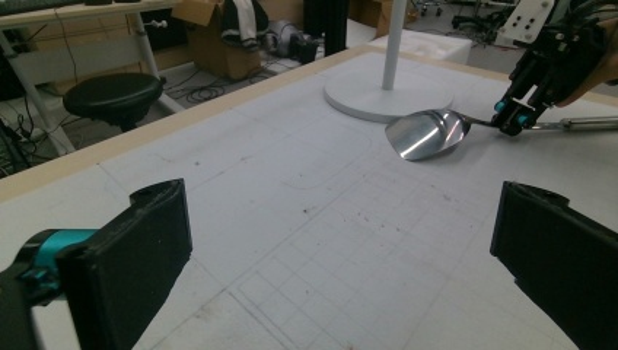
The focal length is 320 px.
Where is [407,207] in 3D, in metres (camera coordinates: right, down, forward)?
(0.098, 0.033, 0.317)

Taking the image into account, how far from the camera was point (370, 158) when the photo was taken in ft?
1.27

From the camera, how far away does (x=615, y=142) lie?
41.5 cm

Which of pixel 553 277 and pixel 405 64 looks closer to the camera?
pixel 553 277

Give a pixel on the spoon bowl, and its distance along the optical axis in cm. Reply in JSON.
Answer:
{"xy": [426, 134], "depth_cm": 39.6}

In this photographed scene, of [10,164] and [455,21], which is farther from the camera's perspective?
[455,21]

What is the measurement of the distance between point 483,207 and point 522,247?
26.6cm

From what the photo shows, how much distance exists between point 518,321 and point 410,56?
2.032 ft

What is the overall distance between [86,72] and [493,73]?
196.4cm

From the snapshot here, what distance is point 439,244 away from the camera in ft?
0.92

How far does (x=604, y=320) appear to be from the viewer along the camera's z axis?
0.196 feet

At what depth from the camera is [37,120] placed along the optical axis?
5.422ft

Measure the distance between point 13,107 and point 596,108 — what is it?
2.37m

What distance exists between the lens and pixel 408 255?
10.62 inches

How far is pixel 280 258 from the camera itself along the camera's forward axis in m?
0.27

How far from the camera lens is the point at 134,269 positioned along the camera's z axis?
0.06 metres

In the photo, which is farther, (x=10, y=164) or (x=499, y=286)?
(x=10, y=164)

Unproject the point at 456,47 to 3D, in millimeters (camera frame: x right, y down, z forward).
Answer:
(1073, -927, 2285)
